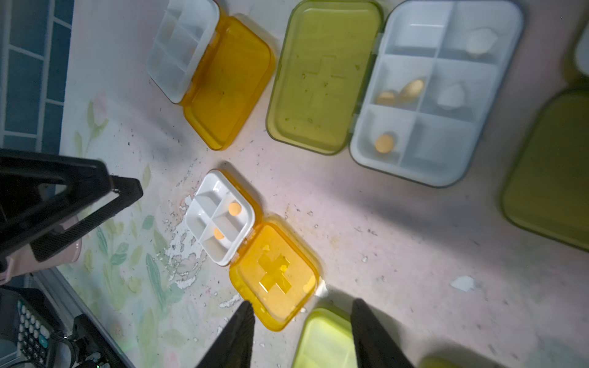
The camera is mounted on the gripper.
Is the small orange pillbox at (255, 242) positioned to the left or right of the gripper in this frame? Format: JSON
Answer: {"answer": "left"}
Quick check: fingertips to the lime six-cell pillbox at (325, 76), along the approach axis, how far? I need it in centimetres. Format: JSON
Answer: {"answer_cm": 11.9}
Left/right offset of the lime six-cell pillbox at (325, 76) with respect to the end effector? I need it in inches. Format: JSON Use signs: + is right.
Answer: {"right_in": 0.8}
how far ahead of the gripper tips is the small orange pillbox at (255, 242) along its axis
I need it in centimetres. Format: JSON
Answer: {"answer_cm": 8.5}
